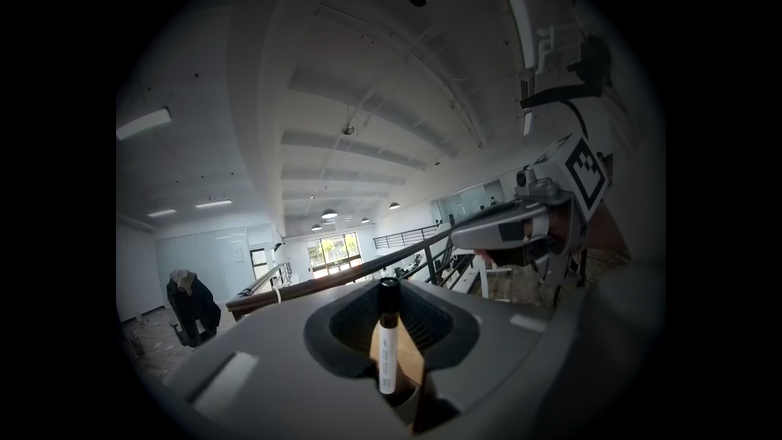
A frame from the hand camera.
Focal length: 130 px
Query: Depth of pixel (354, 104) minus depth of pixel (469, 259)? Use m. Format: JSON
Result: {"result_m": -0.4}
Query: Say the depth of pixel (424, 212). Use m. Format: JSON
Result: {"result_m": 5.8}
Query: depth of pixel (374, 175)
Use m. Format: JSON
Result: {"result_m": 5.1}
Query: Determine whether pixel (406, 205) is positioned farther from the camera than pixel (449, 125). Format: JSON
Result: {"result": true}
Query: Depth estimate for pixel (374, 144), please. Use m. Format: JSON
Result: {"result_m": 3.3}
